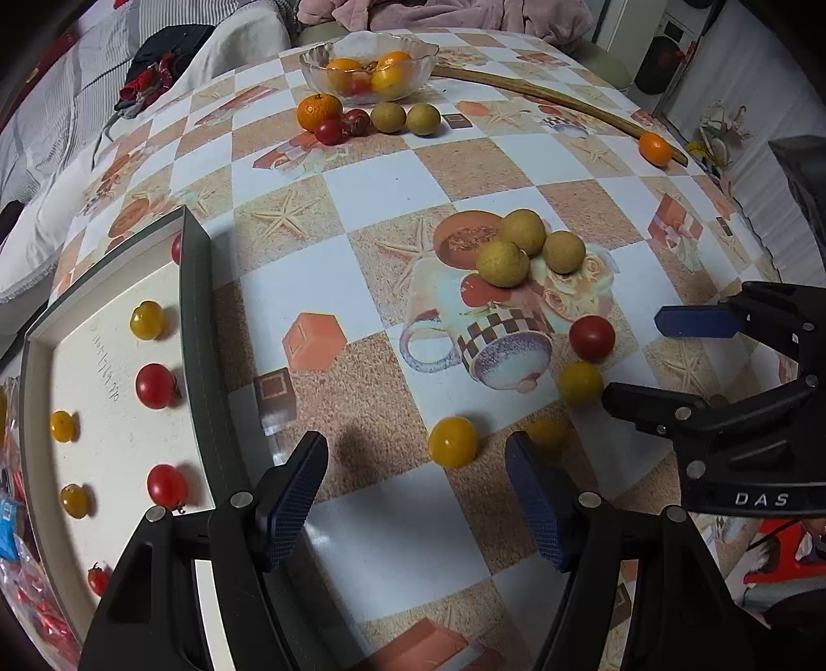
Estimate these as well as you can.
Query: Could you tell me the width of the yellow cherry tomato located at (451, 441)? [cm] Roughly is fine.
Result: 2 cm
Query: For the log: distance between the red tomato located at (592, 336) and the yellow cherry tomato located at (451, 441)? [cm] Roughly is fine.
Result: 8 cm
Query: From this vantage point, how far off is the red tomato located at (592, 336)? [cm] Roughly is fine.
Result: 14 cm
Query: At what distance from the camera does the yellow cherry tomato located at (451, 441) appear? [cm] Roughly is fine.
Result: 12 cm
